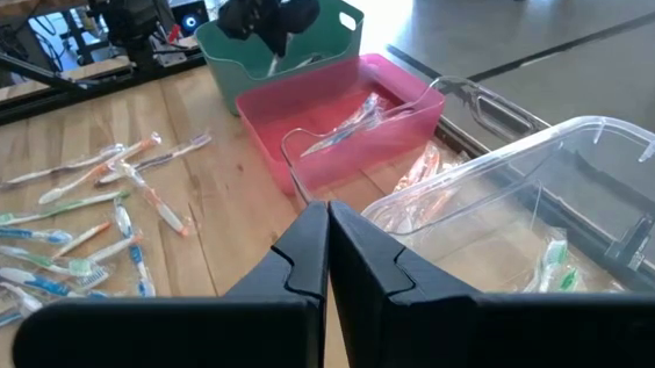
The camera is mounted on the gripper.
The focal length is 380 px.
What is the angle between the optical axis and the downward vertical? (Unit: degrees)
45
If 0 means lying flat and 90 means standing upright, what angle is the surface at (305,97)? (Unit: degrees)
84
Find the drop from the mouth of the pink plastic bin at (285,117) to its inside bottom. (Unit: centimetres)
6.2
